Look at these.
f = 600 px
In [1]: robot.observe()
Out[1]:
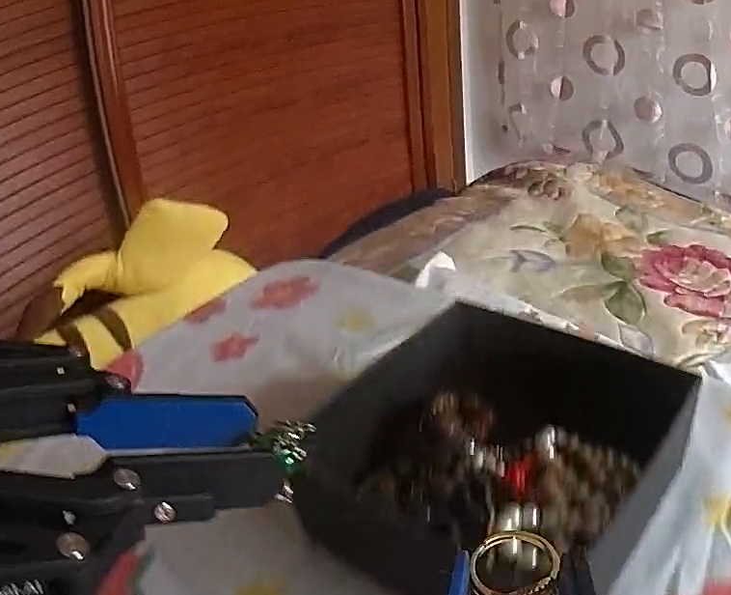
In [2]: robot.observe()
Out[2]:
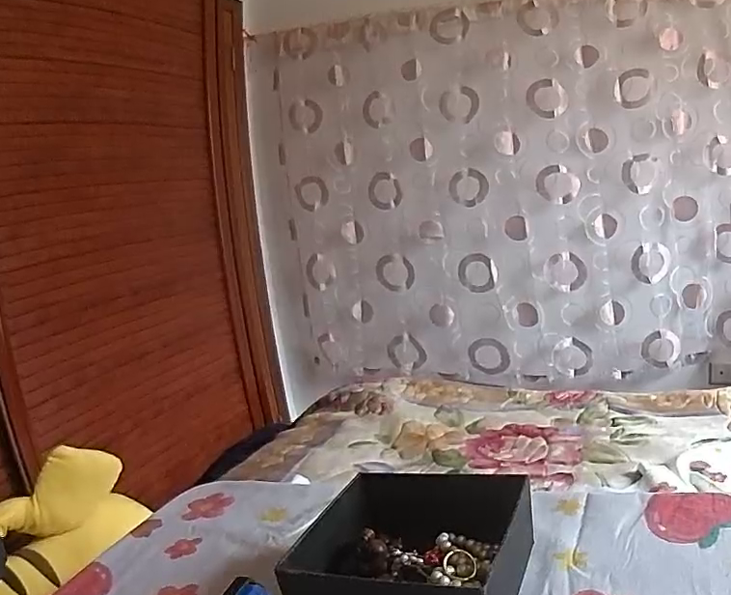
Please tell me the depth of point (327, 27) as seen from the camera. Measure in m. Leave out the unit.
2.296

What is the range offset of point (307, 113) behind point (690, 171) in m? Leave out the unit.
0.541

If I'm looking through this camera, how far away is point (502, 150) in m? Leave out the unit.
2.096

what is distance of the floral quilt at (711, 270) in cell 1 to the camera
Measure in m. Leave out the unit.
0.948

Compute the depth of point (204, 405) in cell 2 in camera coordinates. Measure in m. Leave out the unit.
1.342

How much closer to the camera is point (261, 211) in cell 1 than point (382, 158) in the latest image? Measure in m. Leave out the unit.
1.189

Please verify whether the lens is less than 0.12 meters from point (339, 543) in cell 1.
No

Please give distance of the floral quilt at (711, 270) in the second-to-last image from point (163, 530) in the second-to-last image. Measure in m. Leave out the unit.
1.005

